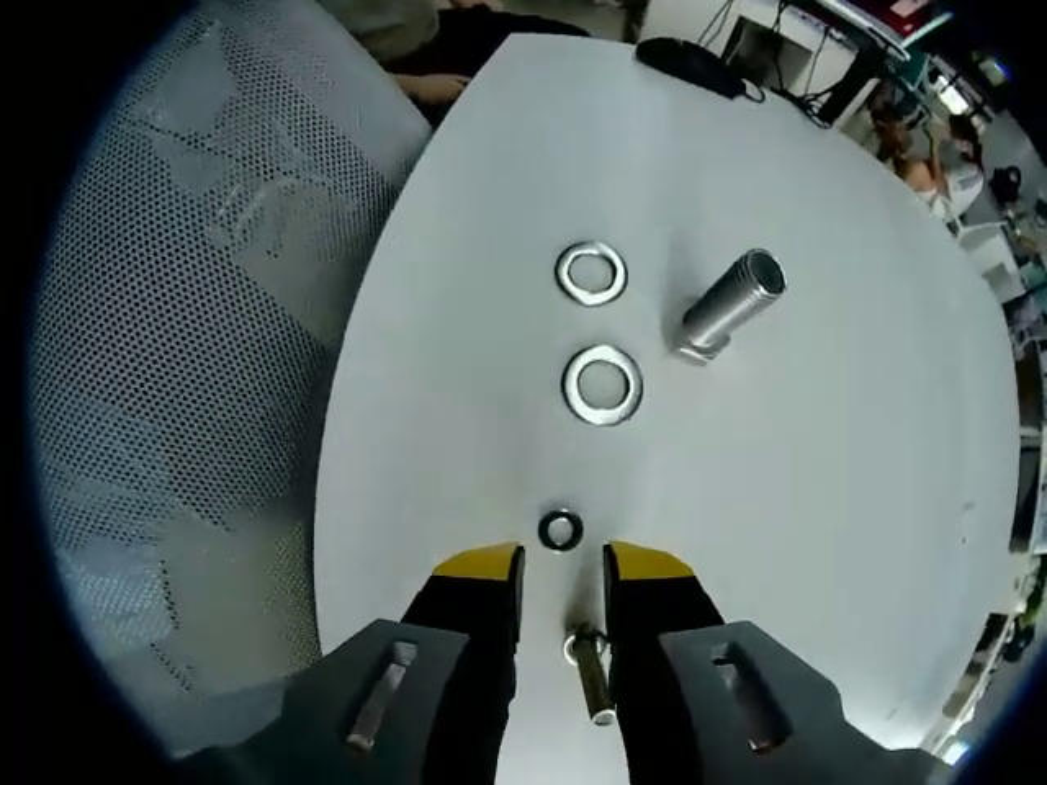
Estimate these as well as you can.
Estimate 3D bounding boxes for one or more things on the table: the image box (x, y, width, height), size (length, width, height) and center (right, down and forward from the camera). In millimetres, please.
1. silver metal bolt: [676, 249, 111, 116], [24, 20, 68], [77, -30, 120] mm

